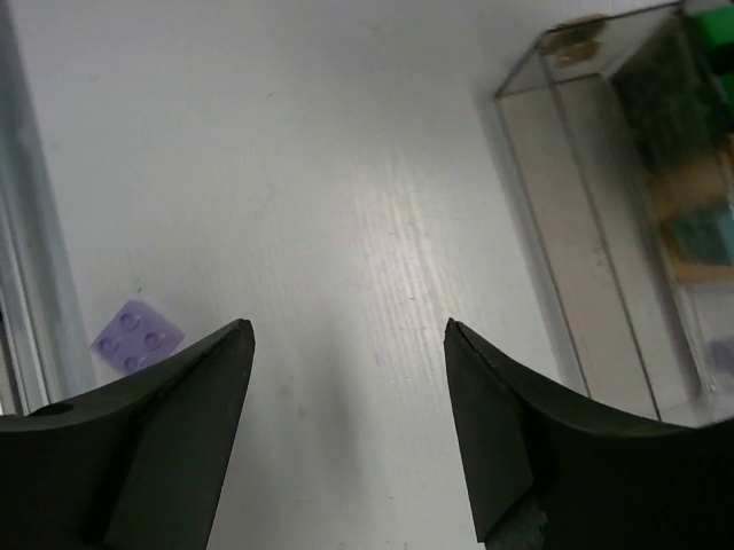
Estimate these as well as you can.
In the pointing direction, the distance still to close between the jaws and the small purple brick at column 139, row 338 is 1.7 in.
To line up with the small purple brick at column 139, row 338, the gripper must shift left.
